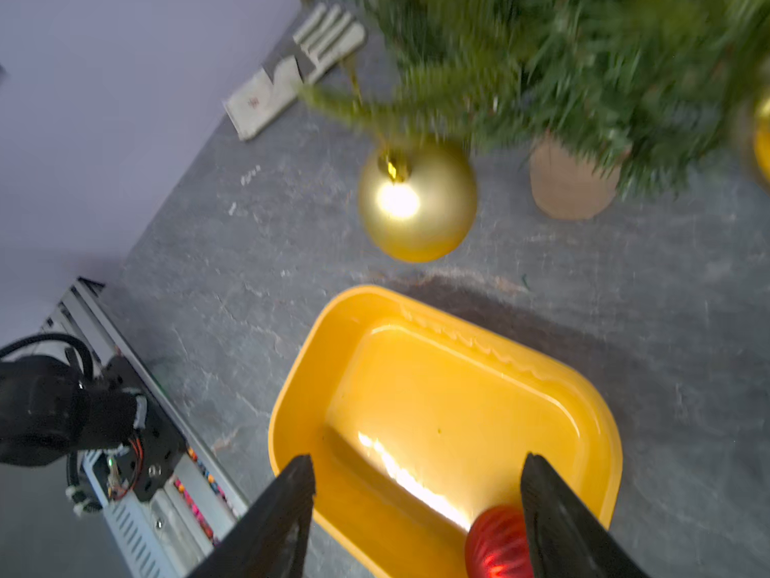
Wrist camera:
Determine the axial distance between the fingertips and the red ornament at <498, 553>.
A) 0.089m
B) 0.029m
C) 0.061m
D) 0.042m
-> C) 0.061m
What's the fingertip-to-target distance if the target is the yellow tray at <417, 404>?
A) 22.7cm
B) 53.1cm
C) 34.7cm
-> A) 22.7cm
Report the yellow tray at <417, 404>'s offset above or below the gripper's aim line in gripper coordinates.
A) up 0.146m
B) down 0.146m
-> B) down 0.146m
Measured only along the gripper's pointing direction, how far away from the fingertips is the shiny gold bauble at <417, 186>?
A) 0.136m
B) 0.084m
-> B) 0.084m
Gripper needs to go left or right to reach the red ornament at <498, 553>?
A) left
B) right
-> B) right
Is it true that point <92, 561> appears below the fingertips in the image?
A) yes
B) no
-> A) yes
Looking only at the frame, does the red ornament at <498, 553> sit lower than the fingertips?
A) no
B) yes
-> B) yes
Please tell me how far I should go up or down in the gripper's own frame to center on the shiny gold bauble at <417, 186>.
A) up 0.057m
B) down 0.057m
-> A) up 0.057m
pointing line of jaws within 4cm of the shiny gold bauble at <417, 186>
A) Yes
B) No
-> B) No
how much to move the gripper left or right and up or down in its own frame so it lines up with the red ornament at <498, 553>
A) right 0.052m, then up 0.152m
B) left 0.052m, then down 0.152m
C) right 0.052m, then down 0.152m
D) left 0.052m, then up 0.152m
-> C) right 0.052m, then down 0.152m
